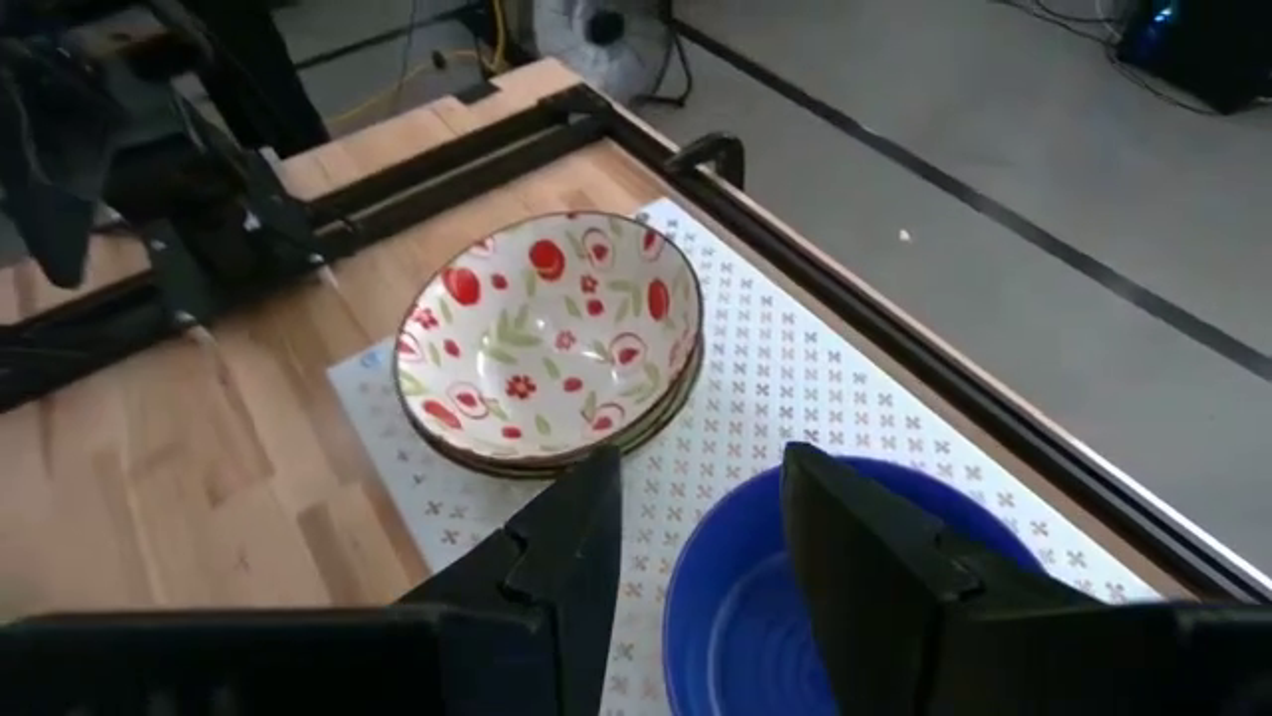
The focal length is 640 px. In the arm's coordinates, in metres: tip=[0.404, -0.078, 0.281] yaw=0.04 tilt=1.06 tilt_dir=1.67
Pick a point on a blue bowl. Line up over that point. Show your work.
Blue bowl: pixel (750, 613)
Where the gripper would land: (722, 679)
Gap right in the picture ≈ 0.012 m
Gap up in the picture ≈ 0.024 m
Picture right, in the arm's axes = (cos(yaw), sin(yaw)) = (cos(0.04), sin(0.04)) = (0.999, 0.040)
Picture up, in the arm's axes = (-sin(yaw), cos(yaw)) = (-0.040, 0.999)
Move = gap right · picture right + gap up · picture up = 0.012 · (0.999, 0.040) + 0.024 · (-0.040, 0.999) = (0.011, 0.024) m
Target = tip + move = (0.404, -0.078) + (0.011, 0.024) = (0.415, -0.054) m
Length of the move = √(0.011² + 0.024²) = 0.026 m
Lined up before moving (within 0.02 m)? 0.026 ≥ 0.02, so no
